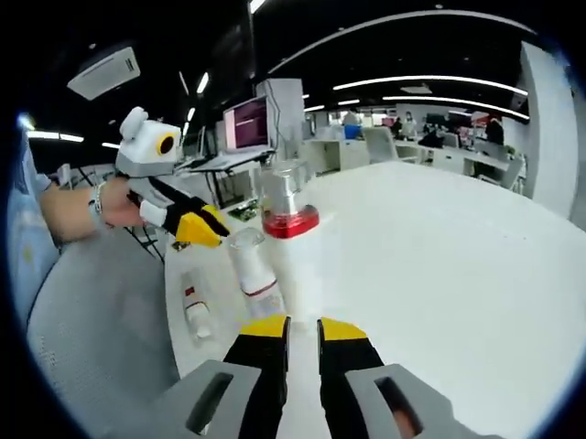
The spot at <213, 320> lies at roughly 20.6 centimeters from the camera.
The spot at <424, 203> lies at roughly 44.7 centimeters from the camera.
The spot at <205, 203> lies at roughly 21.6 centimeters from the camera.
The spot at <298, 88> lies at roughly 350.4 centimeters from the camera.
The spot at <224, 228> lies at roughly 21.8 centimeters from the camera.
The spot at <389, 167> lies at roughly 86.6 centimeters from the camera.
